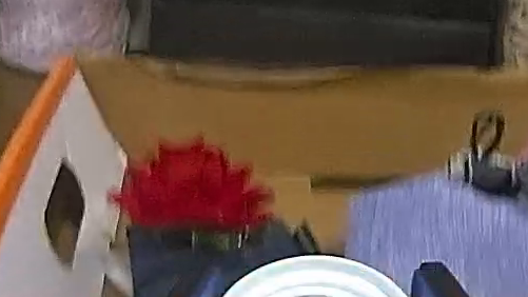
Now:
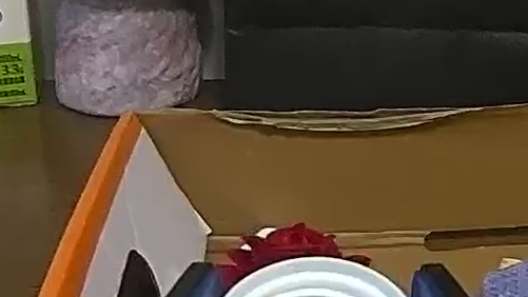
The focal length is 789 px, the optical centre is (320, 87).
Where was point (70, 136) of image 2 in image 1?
[7, 86]
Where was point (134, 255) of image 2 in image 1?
[61, 174]
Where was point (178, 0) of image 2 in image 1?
out of view
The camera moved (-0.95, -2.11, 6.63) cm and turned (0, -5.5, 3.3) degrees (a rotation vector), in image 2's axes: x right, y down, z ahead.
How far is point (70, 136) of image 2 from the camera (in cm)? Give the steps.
Match in image 1: (7, 86)
Lens distortion: too large to triangulate
Depth by eye ≈ 50.5 cm
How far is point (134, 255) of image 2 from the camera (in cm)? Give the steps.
Match in image 1: (61, 174)
Lens distortion: too large to triangulate
Depth by eye ≈ 27.0 cm
